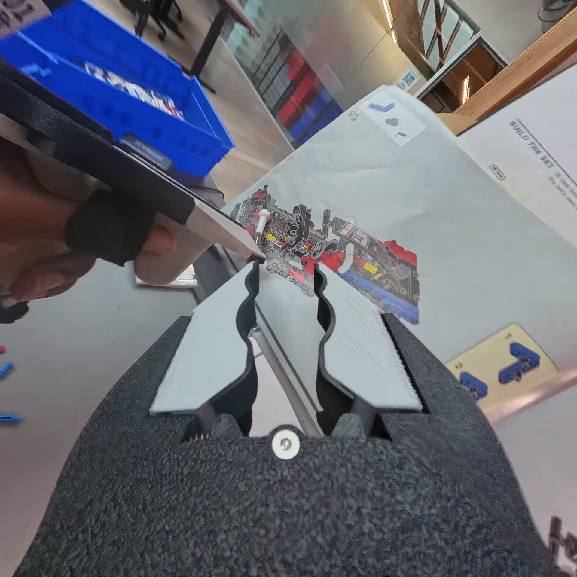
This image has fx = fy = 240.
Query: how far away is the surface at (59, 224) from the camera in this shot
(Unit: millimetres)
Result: Measured from the camera, the surface at (59, 224) is 111 millimetres away.
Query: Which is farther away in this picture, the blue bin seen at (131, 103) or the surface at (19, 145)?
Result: Ranking the blue bin seen at (131, 103) and the surface at (19, 145) by depth, the farther comes out as the blue bin seen at (131, 103).
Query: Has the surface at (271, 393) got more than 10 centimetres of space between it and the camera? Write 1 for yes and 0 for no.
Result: 1
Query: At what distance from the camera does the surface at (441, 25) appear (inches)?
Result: The surface at (441, 25) sits 119.3 inches from the camera.
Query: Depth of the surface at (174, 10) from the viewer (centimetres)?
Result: The surface at (174, 10) sits 323.8 centimetres from the camera.
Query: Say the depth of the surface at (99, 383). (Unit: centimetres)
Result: Along the camera's viewing axis, the surface at (99, 383) is 23.4 centimetres out.
